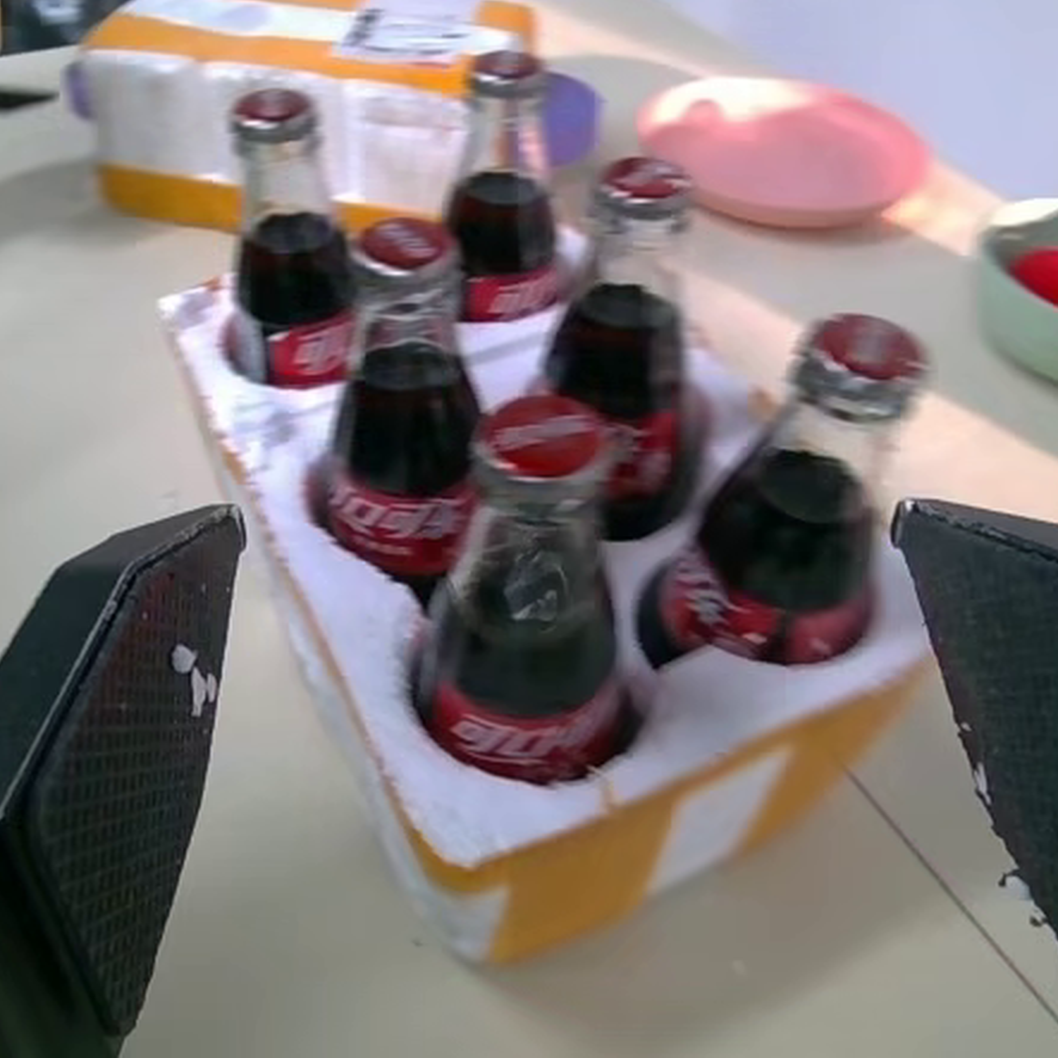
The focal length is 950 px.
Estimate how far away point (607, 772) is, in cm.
22.9
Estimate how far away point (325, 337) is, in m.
0.336
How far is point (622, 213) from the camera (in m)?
0.267
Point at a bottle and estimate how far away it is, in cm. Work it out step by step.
Position in the image: (767, 586)
Endpoints: (730, 651), (920, 347)
Size in the image = sqrt((920 - 730)^2 + (651 - 347)^2) = 358 px
True size: about 9.3 cm
Depth = focal length * true size / size in the image = 950 * 9.3 / 358 = 24.7 cm
